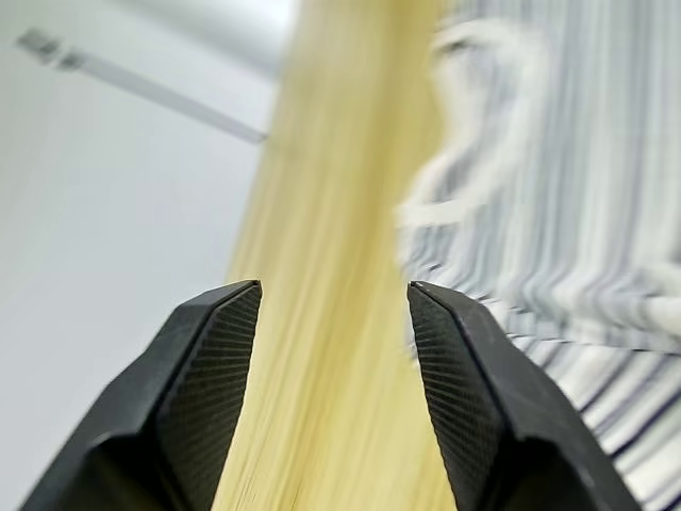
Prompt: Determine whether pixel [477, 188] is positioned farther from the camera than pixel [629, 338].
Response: yes

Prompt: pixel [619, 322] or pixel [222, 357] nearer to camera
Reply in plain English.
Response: In this photo, of pixel [619, 322] and pixel [222, 357], the one closer to the camera is pixel [222, 357].

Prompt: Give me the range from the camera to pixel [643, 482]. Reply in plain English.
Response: Seen from the camera, pixel [643, 482] lies at a depth of 118mm.

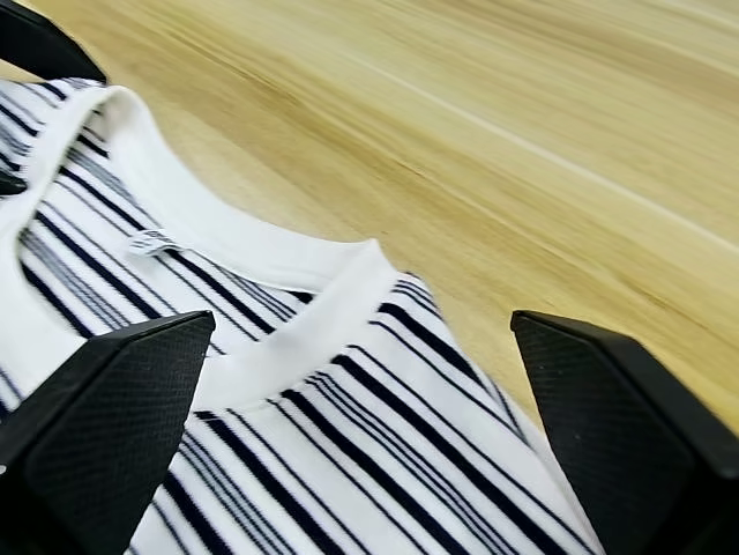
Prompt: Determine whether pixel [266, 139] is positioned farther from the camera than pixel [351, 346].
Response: yes

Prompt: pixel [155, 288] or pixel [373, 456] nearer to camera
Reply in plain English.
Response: In this photo, of pixel [155, 288] and pixel [373, 456], the one closer to the camera is pixel [373, 456].

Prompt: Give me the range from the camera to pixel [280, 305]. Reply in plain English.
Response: Seen from the camera, pixel [280, 305] lies at a depth of 152mm.

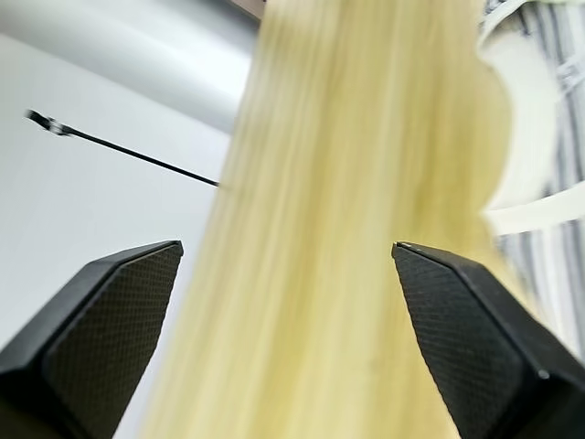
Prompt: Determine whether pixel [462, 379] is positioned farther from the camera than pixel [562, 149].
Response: no

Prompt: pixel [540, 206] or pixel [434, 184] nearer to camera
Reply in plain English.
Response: In this photo, of pixel [540, 206] and pixel [434, 184], the one closer to the camera is pixel [540, 206].

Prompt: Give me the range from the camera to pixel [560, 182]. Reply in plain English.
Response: Seen from the camera, pixel [560, 182] lies at a depth of 158mm.

